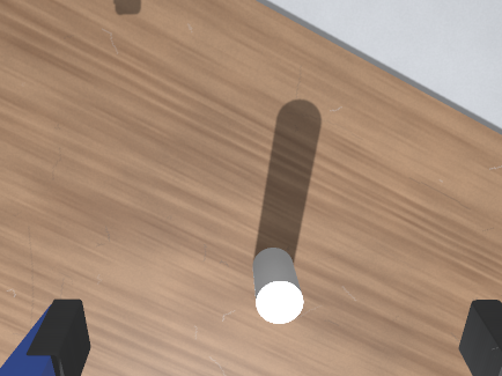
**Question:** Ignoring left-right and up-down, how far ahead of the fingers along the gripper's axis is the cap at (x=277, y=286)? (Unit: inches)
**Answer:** 0.8 inches.

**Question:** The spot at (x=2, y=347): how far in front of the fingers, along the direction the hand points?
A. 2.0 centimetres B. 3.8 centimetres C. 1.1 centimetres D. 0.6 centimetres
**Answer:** B.

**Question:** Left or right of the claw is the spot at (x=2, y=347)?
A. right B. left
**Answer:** B.

